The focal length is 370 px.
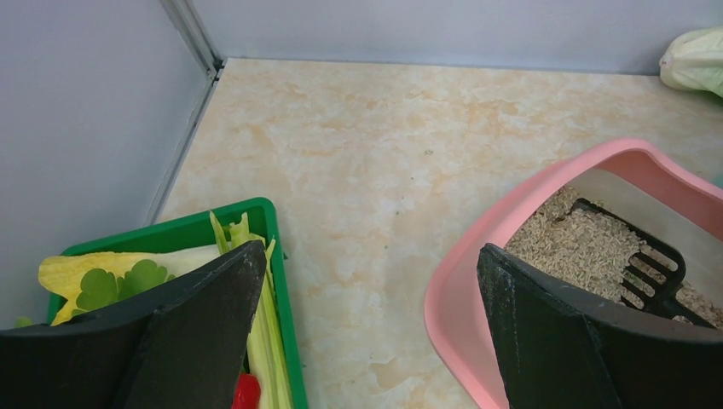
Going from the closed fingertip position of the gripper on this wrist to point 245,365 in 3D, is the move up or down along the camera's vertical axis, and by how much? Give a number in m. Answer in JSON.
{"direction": "down", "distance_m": 0.128}

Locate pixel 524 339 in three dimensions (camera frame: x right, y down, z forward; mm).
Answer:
(44, 38, 103)

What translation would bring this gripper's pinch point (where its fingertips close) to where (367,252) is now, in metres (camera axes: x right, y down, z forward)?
(0.000, 0.039, 0.300)

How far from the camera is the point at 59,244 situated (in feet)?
1.337

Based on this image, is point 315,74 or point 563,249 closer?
point 563,249

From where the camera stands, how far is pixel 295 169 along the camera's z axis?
1.687ft

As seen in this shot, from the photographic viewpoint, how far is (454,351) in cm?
30.6

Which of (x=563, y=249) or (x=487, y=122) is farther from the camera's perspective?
(x=487, y=122)

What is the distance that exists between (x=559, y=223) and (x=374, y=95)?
1.054ft

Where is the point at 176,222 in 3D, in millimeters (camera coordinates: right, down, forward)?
(-217, 21, 416)

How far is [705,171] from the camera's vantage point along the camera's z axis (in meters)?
0.470

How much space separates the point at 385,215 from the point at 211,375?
14.88 inches

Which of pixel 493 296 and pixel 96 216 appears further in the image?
pixel 96 216

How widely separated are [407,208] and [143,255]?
0.992 ft

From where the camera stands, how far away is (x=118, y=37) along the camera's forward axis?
1.536 ft

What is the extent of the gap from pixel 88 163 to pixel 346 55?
0.400 metres

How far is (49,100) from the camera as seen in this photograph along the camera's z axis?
38.5 centimetres

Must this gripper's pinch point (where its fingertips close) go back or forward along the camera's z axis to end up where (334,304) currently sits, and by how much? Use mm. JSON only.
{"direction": "forward", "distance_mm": 273}

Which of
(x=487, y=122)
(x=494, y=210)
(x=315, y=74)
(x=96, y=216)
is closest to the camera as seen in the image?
(x=494, y=210)

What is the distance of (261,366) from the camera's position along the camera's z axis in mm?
329

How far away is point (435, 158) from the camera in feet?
1.665

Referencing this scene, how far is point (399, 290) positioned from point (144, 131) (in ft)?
1.402

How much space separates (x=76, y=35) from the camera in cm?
40.8

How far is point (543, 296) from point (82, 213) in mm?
516

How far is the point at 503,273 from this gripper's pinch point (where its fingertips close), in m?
0.053

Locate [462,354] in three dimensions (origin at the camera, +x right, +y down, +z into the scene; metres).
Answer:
(0.077, 0.121, 0.296)

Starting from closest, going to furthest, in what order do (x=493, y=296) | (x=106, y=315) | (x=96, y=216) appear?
(x=106, y=315), (x=493, y=296), (x=96, y=216)
